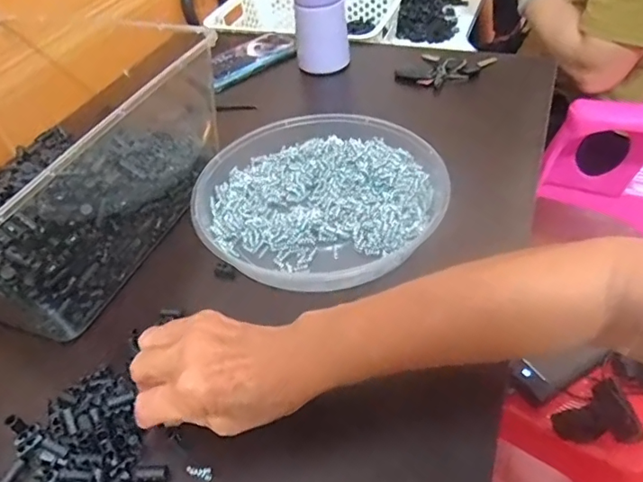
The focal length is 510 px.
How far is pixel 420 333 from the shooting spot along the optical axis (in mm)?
317

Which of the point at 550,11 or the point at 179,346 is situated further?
the point at 550,11

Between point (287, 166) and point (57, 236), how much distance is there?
0.245m

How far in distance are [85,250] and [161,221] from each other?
9.9 cm

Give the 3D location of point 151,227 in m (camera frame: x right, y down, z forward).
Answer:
(-0.159, -0.012, 0.475)

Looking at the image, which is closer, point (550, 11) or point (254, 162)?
point (254, 162)

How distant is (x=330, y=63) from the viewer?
0.714 m

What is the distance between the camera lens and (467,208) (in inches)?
25.79

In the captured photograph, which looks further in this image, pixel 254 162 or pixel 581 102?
pixel 581 102

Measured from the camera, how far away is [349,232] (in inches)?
18.48

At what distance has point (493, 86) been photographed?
2.221ft

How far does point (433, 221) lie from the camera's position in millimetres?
440

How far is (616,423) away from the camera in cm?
58.1

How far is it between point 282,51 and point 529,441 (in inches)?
24.50

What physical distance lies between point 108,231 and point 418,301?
263mm

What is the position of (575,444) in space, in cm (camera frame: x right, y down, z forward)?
(29.8, 24.0, 59.6)

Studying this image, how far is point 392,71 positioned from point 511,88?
0.527 feet

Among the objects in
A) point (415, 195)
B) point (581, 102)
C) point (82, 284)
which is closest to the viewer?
point (82, 284)

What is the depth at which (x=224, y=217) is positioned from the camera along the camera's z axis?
1.623ft

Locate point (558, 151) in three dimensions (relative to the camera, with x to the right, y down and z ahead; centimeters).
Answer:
(42.0, -15.8, 89.7)

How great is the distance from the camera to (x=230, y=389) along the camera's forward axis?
0.290 metres

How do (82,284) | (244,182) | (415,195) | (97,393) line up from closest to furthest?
1. (97,393)
2. (82,284)
3. (415,195)
4. (244,182)

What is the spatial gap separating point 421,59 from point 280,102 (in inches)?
8.13
